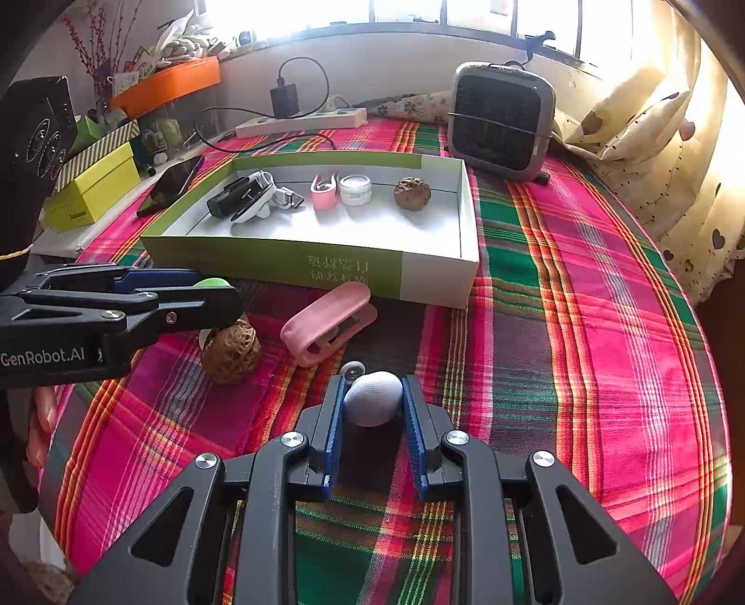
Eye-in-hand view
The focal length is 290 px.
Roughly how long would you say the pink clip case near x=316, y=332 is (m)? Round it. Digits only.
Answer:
0.05
